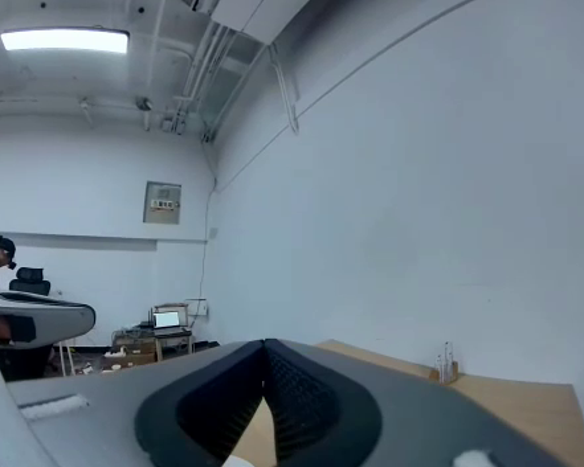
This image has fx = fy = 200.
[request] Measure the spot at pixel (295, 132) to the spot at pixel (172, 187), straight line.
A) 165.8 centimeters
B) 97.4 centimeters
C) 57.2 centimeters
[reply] A) 165.8 centimeters
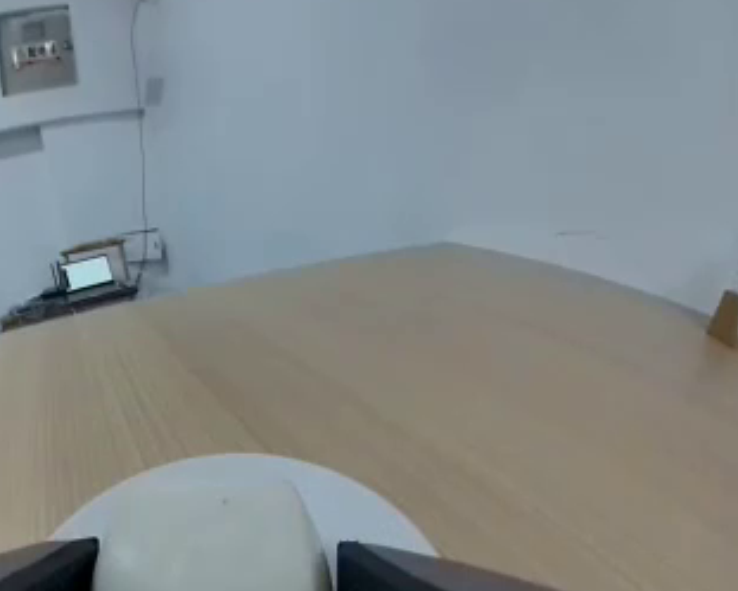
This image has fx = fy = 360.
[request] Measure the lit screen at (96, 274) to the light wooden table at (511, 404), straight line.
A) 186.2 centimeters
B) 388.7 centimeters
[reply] A) 186.2 centimeters
